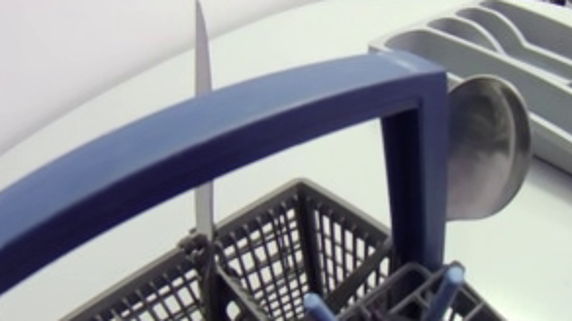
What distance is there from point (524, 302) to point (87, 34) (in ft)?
2.030

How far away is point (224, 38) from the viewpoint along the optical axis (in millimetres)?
697

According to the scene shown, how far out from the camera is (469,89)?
0.133m

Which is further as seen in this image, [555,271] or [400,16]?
[400,16]

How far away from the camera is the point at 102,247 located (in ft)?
1.190

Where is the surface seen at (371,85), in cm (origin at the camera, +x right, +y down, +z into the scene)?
(1.7, -1.6, 8.9)

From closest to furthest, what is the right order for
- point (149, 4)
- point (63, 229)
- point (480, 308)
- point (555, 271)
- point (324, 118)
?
point (63, 229), point (324, 118), point (480, 308), point (555, 271), point (149, 4)

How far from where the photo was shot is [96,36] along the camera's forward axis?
591mm

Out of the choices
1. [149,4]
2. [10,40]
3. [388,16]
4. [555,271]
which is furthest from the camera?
[388,16]

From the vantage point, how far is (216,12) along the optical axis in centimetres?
71.2

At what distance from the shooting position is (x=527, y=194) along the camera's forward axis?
0.342 metres

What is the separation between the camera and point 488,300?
269 mm

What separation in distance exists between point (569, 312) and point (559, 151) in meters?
0.159

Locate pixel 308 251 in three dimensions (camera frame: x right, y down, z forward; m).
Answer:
(0.011, 0.048, 0.230)

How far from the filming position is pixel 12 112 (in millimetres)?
541

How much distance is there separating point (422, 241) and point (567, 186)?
28.6cm

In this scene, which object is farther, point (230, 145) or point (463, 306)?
point (463, 306)

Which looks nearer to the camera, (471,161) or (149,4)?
(471,161)

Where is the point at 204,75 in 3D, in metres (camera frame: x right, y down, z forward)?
(-0.032, -0.033, 0.168)

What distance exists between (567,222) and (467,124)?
0.825 feet

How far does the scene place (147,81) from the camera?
24.08 inches

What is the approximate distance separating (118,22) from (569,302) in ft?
2.114

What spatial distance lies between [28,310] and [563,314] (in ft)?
1.367
